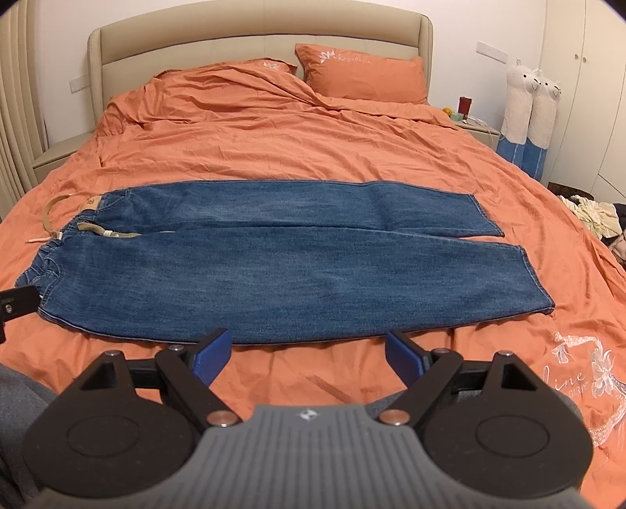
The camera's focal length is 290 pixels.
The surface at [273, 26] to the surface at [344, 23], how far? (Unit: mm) 392 mm
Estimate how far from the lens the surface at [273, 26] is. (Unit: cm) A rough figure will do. 113 cm
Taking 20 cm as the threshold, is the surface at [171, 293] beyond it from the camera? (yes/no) yes
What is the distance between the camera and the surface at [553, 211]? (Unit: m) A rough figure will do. 0.60 m
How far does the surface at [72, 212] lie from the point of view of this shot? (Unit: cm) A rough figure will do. 53 cm
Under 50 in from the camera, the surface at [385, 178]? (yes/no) yes
